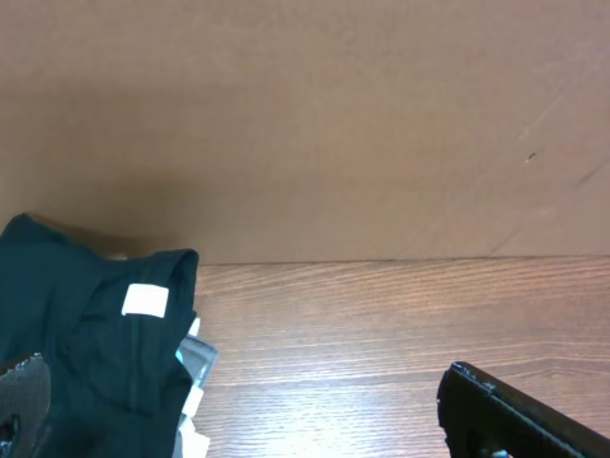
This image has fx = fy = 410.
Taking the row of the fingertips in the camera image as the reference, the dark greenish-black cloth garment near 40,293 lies above it.
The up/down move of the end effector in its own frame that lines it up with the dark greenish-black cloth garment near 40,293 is 13.4 centimetres down.
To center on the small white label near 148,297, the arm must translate left.
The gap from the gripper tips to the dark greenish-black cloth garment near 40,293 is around 31.7 centimetres.
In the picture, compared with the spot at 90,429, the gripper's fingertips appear higher.
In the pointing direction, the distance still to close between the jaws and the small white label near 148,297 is 21.9 centimetres.
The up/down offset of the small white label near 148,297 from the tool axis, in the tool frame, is 13.4 centimetres down.
